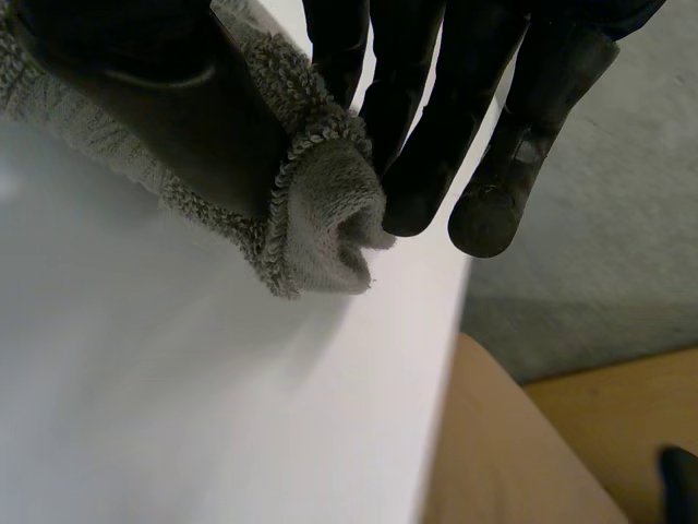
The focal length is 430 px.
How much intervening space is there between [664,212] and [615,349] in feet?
0.974

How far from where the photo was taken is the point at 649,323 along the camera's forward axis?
0.723 metres

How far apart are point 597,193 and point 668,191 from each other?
0.086 metres

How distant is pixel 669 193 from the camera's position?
59.2 cm

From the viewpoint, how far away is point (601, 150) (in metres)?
0.596

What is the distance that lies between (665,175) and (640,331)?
0.976 ft

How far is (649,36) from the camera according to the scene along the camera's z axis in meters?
0.499

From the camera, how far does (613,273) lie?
27.54 inches

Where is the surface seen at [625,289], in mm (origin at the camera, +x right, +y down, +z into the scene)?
(465, 52, 706)

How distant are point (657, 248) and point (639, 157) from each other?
154 mm

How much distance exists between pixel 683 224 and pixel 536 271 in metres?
0.225

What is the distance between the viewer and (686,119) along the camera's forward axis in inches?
20.92

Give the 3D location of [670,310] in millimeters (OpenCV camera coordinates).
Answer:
(529, 85, 692)

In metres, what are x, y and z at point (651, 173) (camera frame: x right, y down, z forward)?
(0.422, -0.118, 0.586)

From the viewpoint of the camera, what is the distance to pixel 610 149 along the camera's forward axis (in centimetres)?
59.0

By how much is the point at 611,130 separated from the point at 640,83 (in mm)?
65

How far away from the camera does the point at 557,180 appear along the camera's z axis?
0.649 metres

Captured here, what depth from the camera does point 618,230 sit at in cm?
65.4

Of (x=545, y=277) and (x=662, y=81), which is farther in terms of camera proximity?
(x=545, y=277)
